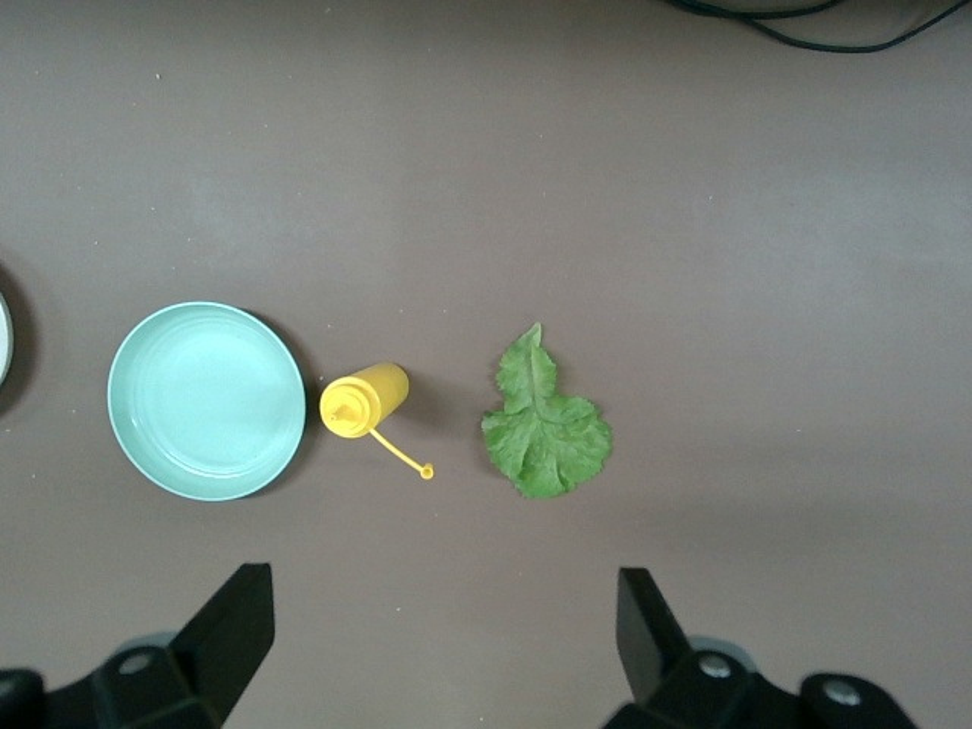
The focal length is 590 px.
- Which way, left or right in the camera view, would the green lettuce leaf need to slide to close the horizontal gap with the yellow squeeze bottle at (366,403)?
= left
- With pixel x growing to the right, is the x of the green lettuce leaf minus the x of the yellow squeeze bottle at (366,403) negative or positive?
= positive
